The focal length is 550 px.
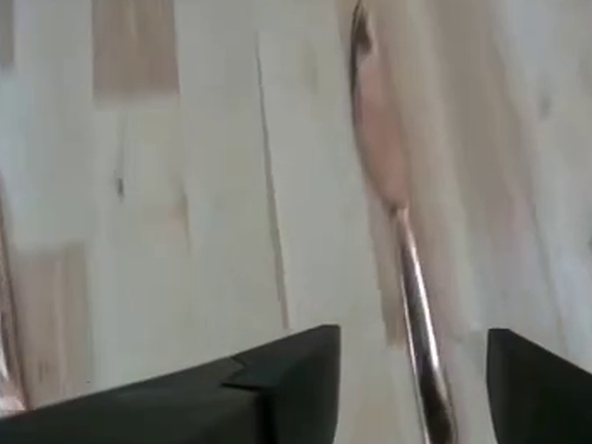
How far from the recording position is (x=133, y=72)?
0.305m

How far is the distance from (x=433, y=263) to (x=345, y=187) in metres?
0.056

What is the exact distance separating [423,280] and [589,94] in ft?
0.407

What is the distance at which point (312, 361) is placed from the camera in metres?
0.086

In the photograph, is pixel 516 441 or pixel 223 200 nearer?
pixel 516 441

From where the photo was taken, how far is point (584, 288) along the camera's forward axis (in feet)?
0.766

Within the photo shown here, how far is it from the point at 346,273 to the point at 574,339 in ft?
0.347

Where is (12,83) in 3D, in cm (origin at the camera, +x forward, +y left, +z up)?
(31.6, 14.9, 7.3)

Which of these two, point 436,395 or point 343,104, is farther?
point 343,104

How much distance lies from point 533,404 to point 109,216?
0.801 ft

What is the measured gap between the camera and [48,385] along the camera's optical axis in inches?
10.45

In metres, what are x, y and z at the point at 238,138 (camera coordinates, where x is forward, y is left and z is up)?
(0.284, 0.028, 0.042)

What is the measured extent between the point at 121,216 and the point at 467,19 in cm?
20.1

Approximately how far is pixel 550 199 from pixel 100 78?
23.7 centimetres

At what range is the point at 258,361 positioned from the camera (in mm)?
89

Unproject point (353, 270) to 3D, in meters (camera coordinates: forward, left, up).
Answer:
(0.255, -0.027, -0.023)

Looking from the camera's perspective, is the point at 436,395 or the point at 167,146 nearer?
the point at 436,395

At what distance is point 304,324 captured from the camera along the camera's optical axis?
0.252 m

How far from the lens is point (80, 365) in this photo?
26.5 cm

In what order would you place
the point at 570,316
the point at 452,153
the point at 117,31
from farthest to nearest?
1. the point at 117,31
2. the point at 452,153
3. the point at 570,316

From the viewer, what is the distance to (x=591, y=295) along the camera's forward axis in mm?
232

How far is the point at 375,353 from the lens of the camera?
242 millimetres

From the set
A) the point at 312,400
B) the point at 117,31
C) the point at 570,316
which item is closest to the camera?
the point at 312,400
